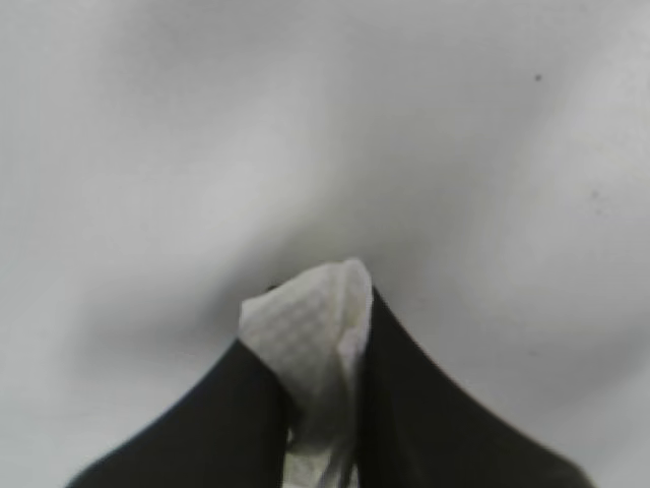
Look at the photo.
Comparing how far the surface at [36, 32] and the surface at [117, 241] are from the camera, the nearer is the surface at [36, 32].
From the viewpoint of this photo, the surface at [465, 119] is 0.093 m away.
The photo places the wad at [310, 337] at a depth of 0.093 m.
